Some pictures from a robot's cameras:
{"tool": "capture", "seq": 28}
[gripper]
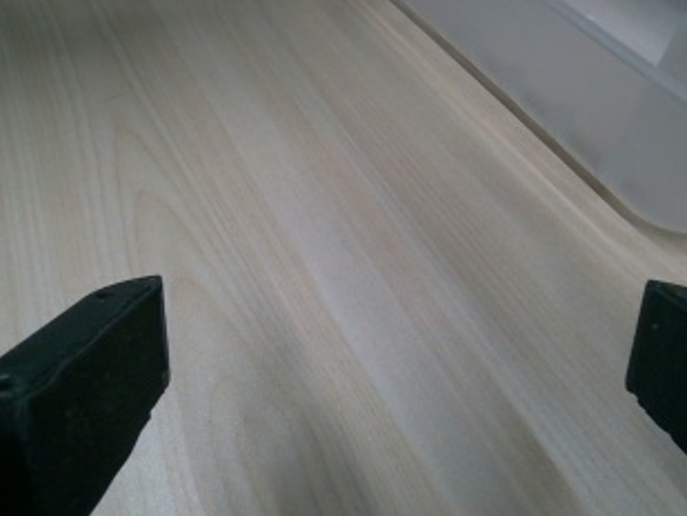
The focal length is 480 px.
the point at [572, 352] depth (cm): 13.5
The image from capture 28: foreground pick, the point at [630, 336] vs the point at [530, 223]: point at [630, 336]
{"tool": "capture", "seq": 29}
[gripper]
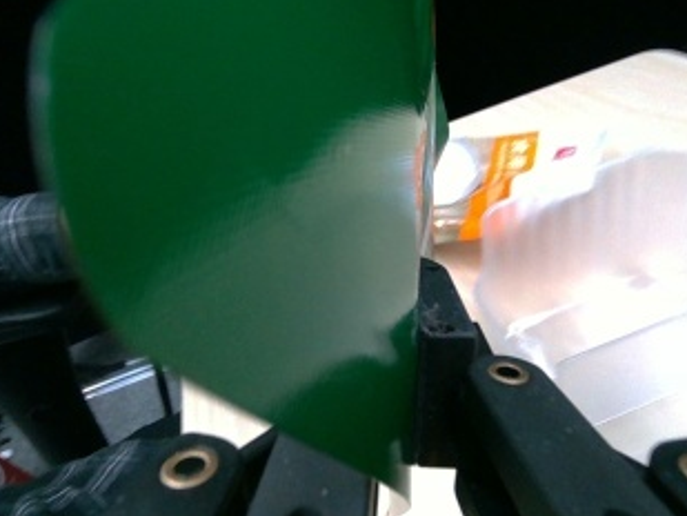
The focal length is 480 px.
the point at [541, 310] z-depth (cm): 31.6
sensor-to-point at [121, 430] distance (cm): 117.3
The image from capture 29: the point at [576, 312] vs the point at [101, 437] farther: point at [101, 437]
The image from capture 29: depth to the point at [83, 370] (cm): 132.4
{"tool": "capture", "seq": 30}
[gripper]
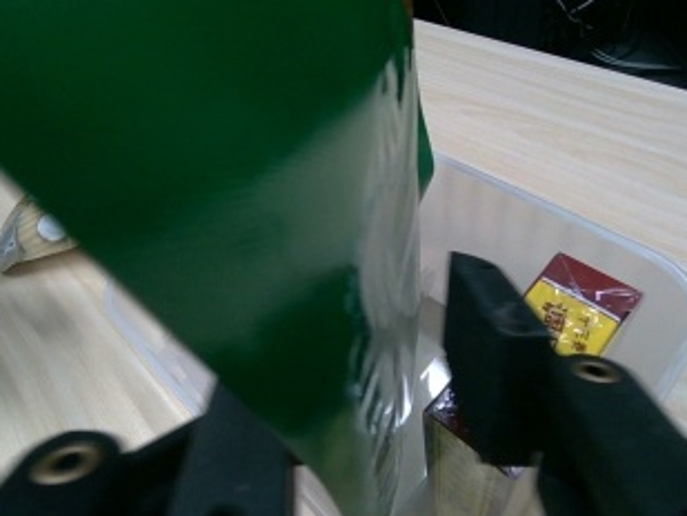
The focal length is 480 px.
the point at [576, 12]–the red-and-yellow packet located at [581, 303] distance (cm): 146.3
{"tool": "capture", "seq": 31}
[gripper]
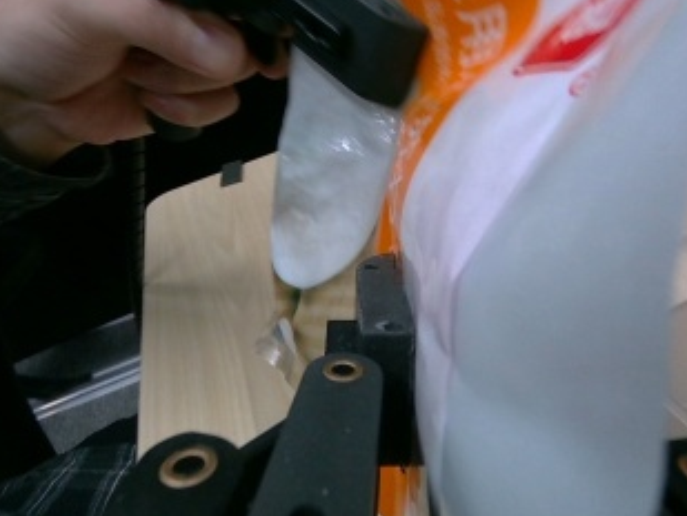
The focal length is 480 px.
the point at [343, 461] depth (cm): 5.5
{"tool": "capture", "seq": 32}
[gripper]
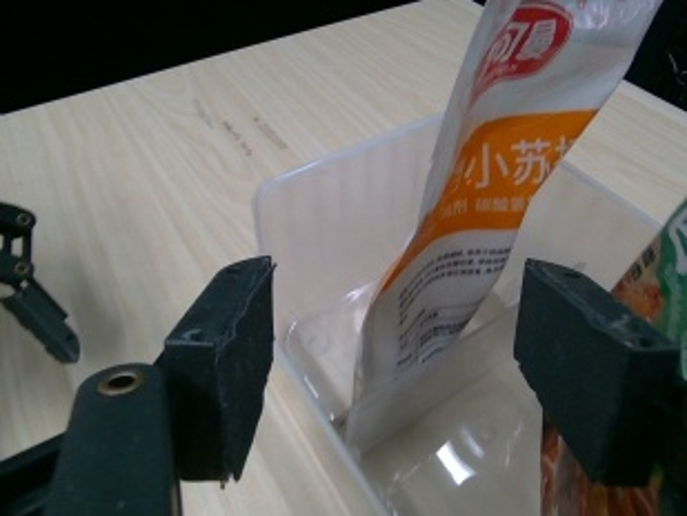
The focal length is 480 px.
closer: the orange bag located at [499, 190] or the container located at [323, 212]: orange bag
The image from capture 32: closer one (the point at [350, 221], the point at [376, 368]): point at [376, 368]
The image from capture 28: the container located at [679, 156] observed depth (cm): 12.5
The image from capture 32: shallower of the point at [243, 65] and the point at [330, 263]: point at [330, 263]
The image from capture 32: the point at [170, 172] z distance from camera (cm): 34.9
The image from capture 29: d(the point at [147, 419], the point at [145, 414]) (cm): 1.6
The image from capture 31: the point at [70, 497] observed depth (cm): 29.4
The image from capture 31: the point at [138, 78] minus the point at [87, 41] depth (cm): 2.6
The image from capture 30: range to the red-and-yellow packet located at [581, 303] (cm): 11.8
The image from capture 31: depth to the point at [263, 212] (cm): 40.1
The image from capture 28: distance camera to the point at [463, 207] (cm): 16.4
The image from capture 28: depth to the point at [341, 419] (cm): 13.1
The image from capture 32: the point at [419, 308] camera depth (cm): 16.4
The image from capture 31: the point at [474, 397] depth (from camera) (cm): 6.7
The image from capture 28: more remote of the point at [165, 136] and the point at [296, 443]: point at [165, 136]
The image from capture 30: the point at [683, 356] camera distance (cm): 14.2
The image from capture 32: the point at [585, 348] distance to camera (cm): 7.6
